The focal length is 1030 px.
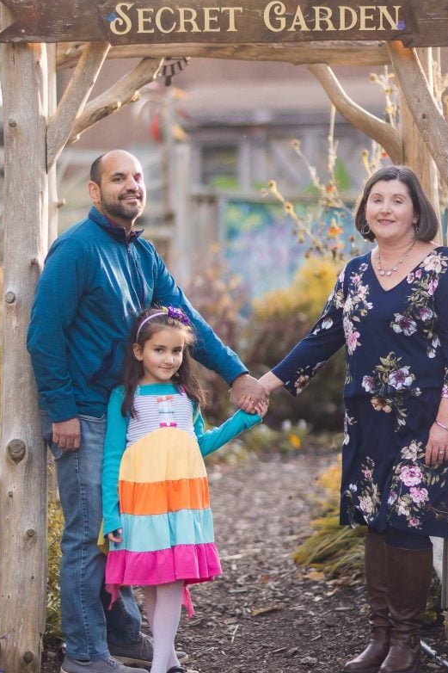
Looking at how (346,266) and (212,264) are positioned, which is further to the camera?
(212,264)

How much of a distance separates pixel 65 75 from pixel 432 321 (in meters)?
24.2

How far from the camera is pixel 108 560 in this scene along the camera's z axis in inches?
161

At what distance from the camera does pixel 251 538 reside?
6.85 metres

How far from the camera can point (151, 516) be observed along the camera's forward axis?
13.2ft

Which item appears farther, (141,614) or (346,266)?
(141,614)

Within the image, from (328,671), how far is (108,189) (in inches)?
87.5

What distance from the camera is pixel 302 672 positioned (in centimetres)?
442

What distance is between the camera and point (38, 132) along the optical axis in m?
4.38

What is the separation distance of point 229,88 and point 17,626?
16873 millimetres

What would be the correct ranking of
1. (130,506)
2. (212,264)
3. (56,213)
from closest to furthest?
1. (130,506)
2. (56,213)
3. (212,264)

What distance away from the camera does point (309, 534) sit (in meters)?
6.77

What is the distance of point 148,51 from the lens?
4.78 m

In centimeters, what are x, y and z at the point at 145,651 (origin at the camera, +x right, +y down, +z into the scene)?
(-34, 137, 455)

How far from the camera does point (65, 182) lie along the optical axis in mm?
25945

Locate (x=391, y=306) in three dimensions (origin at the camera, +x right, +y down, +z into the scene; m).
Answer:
(0.67, -0.12, 4.09)

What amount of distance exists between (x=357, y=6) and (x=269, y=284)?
8328 millimetres

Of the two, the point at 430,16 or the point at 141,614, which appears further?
the point at 141,614

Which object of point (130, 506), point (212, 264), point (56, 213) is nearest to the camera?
point (130, 506)

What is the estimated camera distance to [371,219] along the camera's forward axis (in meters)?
4.17

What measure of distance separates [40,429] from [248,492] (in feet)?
12.8

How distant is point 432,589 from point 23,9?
3.28 m

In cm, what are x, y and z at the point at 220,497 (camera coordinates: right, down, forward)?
(-3, 123, 793)
